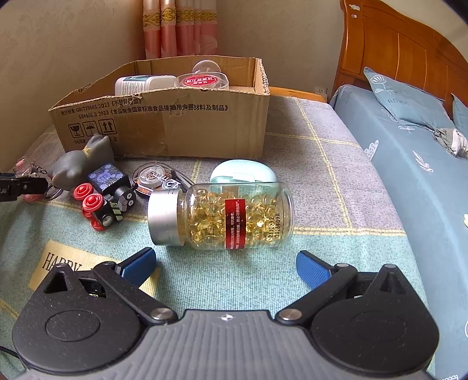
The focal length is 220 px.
Query: If the photo is rotated 180 degrees, on which side of the red label seen at (x=234, y=207) does the grey toy seen at (x=70, y=170) appear, left or right?
A: right
B: left
Result: A
Query: To approach the red label seen at (x=234, y=207) from the side away from the grey toy seen at (x=70, y=170), do I come in from the right or left, in the camera view?
A: right
B: left
Result: A
